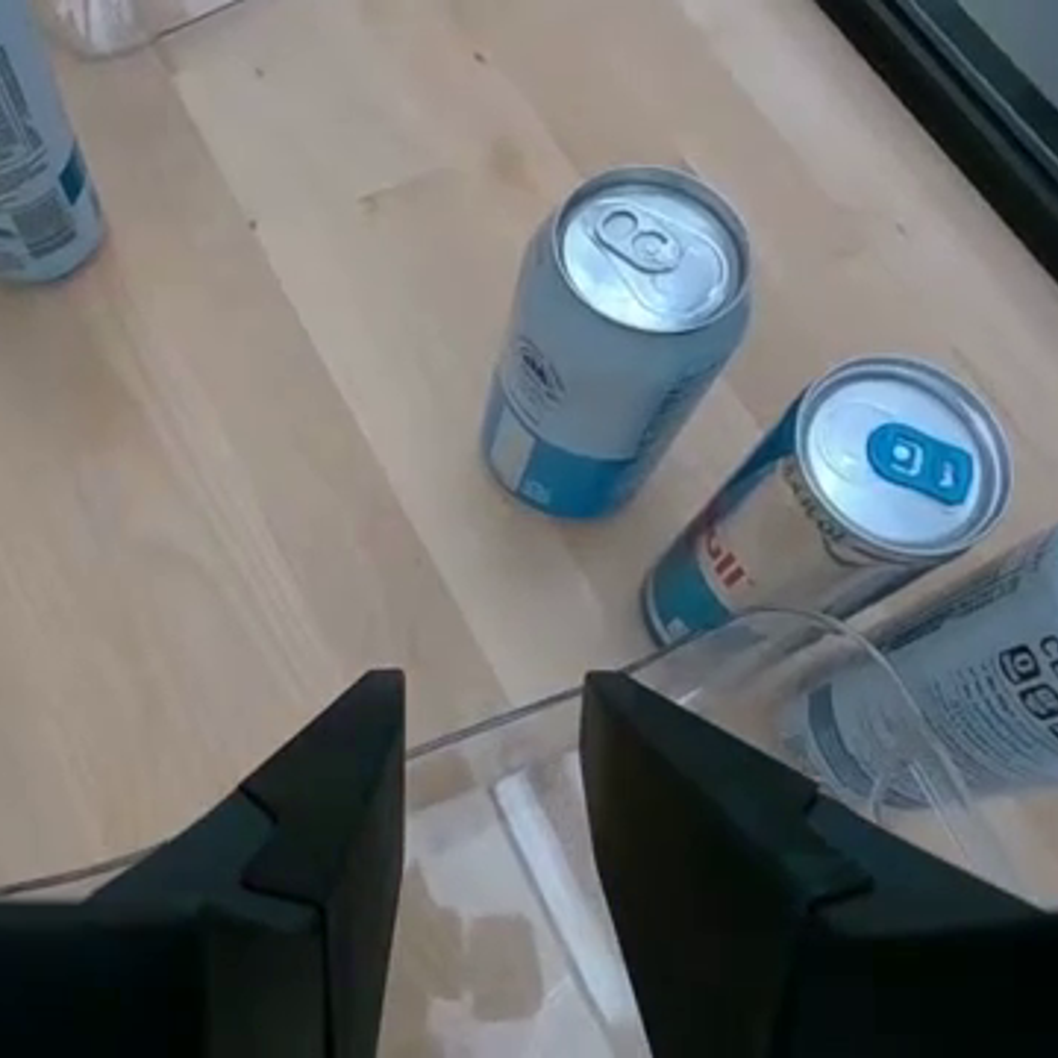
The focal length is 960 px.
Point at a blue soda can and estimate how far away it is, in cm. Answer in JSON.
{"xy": [862, 498], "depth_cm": 21.8}
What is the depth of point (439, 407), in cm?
37.0
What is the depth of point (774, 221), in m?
0.410
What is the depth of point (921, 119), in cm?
43.3
